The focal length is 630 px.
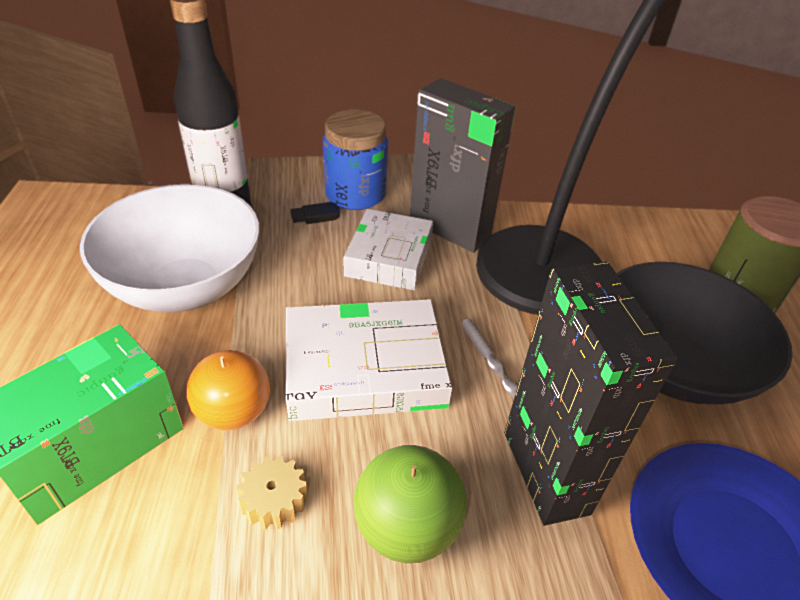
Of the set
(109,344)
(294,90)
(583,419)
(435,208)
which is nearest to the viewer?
(583,419)

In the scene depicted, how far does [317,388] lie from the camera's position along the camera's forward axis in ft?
1.669

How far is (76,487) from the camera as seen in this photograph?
0.456 metres

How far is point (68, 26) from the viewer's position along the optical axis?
3001mm

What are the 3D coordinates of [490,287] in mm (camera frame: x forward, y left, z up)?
(632, -91, 13)

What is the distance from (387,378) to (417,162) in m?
0.256

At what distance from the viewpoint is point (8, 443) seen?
16.13 inches

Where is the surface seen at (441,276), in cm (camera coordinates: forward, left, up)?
(65.7, -4.3, 2.5)

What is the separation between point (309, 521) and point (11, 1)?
3725 mm

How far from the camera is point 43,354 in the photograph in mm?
560

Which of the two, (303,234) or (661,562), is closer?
(661,562)

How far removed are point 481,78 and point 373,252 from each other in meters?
2.405

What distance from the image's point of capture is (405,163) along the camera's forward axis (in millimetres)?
809

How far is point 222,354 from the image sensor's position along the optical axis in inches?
19.45

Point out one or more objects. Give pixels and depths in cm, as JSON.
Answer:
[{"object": "box", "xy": [364, 360], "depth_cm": 53.2}]

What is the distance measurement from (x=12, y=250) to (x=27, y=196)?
98 mm

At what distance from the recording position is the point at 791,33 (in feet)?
9.506

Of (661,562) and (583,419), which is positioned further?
(661,562)
